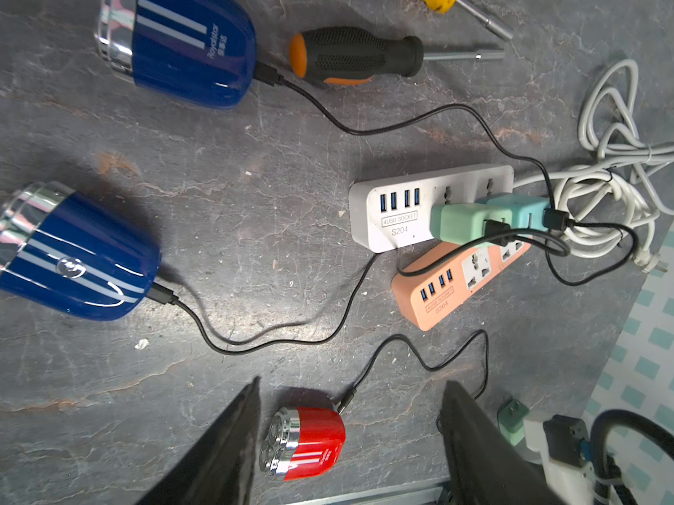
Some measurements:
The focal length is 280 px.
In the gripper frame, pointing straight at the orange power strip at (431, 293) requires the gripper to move down.
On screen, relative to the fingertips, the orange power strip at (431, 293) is higher.
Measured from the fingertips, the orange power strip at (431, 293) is 18.0 cm away.
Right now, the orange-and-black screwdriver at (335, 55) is 17.9 cm from the gripper tips.
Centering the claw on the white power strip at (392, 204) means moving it 3.3 cm to the right and 1.7 cm up.
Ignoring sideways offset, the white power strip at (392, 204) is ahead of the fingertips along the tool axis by 14.3 cm.
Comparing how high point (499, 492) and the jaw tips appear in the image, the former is lower.
